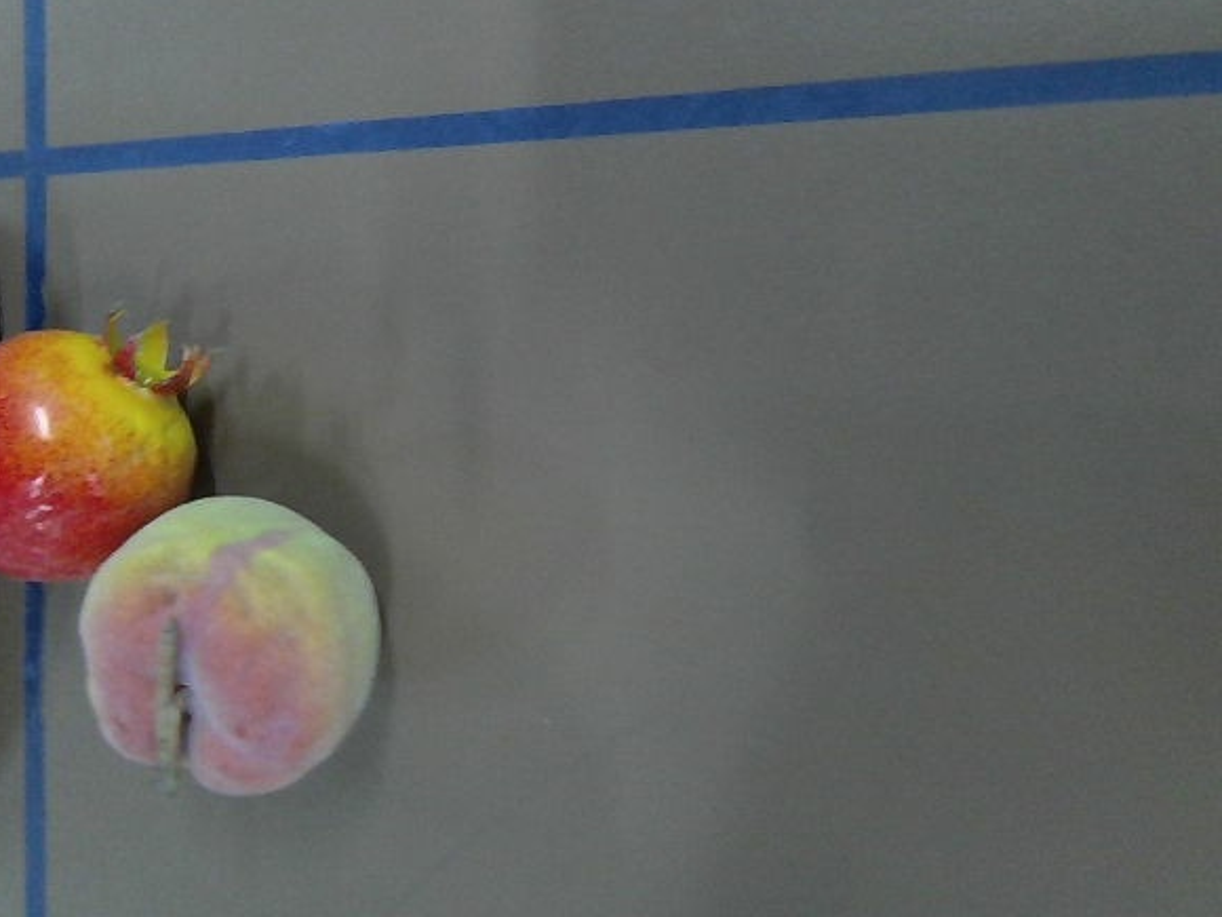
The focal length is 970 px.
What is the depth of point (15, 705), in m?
0.360
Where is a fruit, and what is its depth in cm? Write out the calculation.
Pixel: (232, 620)
Endpoints: (89, 588), (367, 694)
Span in pixels = √((367 − 89)² + (694 − 588)²) = 298 px
Physical span ≈ 7.9 cm
Depth = focal length × physical span / span in pixels = 970 × 7.9 / 298 = 25.7 cm
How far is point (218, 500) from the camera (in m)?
0.278
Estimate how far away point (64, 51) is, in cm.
34.4
